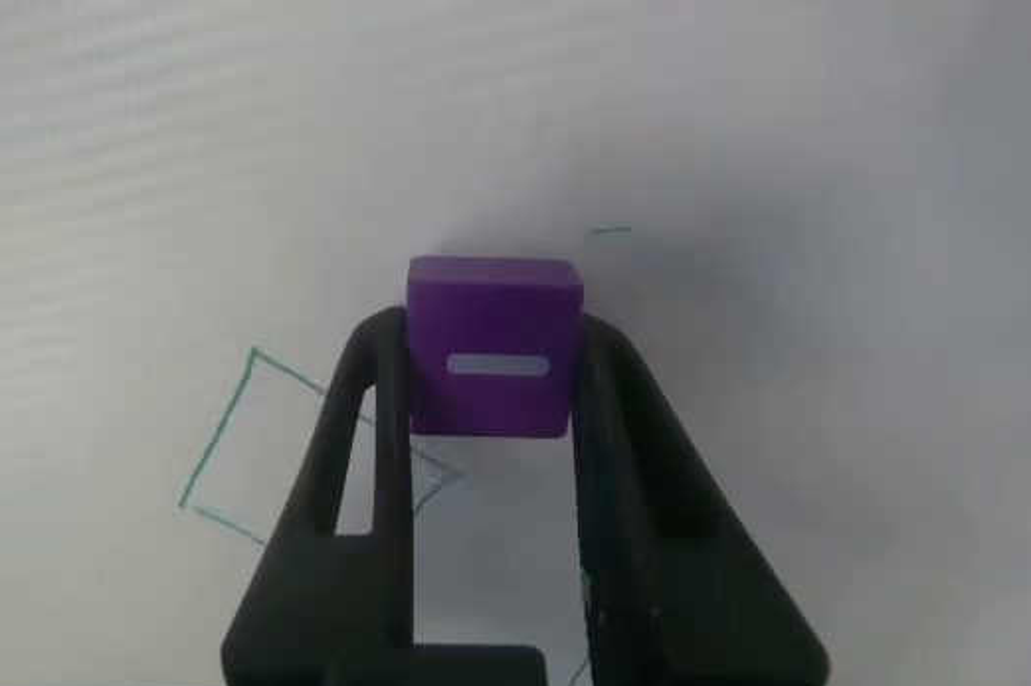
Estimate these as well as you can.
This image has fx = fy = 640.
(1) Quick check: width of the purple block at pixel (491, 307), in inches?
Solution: 1.1 inches or so.
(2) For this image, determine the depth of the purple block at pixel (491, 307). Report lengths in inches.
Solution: I'd say 4.2 inches.
